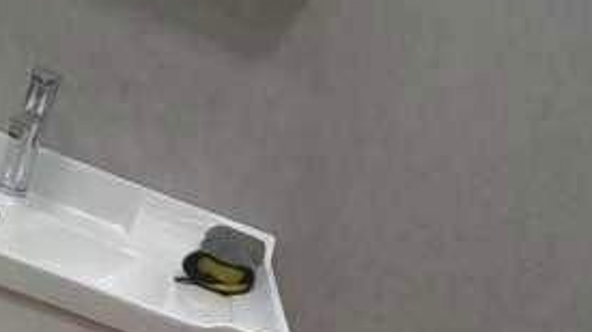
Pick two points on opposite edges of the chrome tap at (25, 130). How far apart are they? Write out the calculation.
Real size ~ 18.8 cm
Endpoints: (7, 193), (44, 69)
Size in the image = sqrt((44 - 7)**2 + (193 - 69)**2) = 129 px
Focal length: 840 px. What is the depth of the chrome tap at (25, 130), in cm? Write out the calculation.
Distance = focal length * real size / size in the image = 840 * 18.8 / 129 = 122.4 cm
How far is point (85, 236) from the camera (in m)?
1.172
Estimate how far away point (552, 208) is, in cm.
127.9
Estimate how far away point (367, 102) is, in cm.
125.7
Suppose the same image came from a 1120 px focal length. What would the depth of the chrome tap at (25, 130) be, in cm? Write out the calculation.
Distance = focal length * real size / size in the image = 1120 * 18.8 / 129 = 163.2 cm
